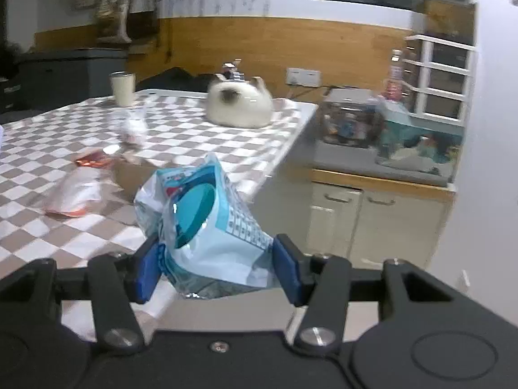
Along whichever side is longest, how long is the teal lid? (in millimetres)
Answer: 22 millimeters
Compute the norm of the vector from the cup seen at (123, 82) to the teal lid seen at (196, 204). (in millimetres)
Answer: 938 millimeters
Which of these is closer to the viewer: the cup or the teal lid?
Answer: The teal lid
